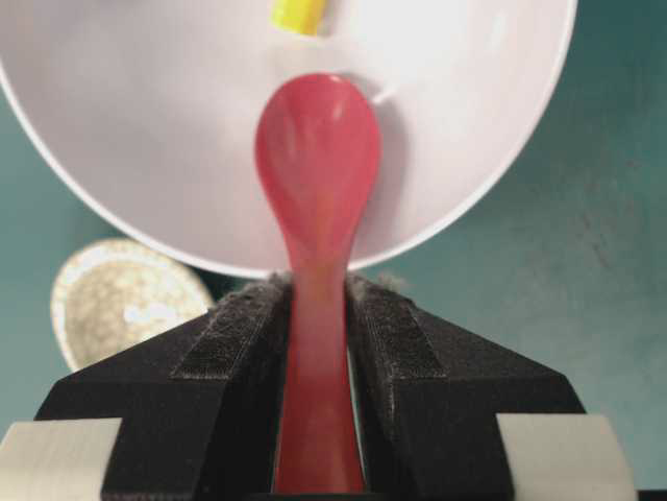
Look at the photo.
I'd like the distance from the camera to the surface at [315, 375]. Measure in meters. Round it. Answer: 0.15 m
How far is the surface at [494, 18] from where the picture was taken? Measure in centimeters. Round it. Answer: 20 cm
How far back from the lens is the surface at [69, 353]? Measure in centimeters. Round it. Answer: 27 cm
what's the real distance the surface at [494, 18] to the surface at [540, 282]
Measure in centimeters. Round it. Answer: 12 cm
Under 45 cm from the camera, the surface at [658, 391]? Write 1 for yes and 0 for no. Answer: 1
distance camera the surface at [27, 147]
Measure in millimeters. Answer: 270 mm
